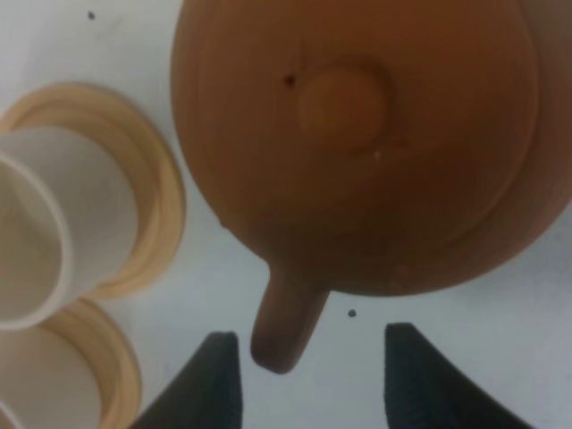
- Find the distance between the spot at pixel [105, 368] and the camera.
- around 19.1 cm
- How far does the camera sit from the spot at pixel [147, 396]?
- around 19.6 cm
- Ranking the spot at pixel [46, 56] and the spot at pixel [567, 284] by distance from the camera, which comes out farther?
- the spot at pixel [46, 56]
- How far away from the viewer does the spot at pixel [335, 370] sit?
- around 17.4 cm
